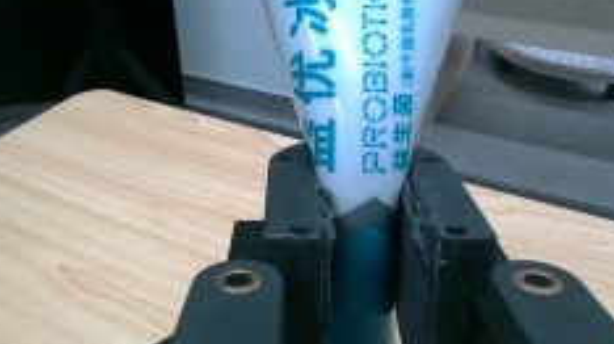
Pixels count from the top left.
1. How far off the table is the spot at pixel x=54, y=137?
around 0.0 cm
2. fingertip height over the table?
around 16.5 cm
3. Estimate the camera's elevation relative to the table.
around 23.2 cm
